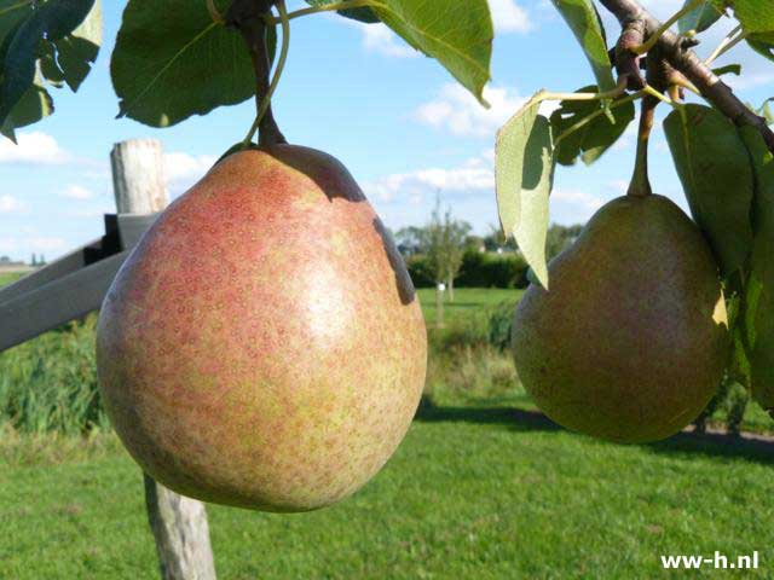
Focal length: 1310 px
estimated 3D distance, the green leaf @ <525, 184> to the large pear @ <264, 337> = 8.7 cm
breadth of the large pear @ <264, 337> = 9.3 cm
